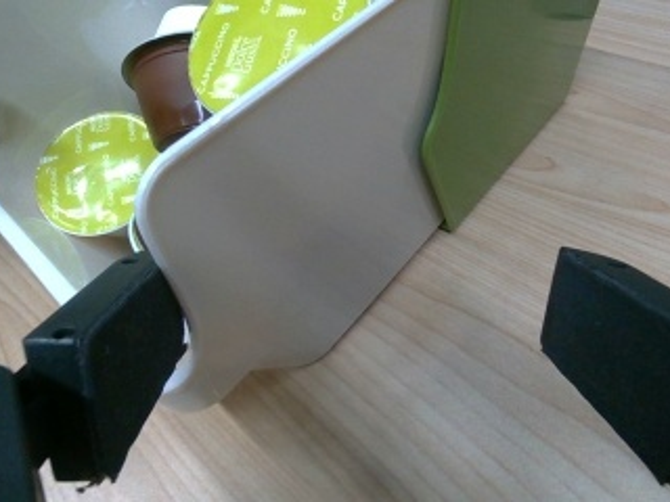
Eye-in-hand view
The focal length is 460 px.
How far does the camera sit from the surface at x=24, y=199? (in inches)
6.8

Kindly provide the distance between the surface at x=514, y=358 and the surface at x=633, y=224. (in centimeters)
8.6

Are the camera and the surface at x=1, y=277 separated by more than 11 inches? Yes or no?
No

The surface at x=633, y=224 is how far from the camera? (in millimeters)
196

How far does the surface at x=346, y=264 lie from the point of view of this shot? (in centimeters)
14.8

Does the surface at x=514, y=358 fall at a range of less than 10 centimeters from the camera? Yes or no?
No

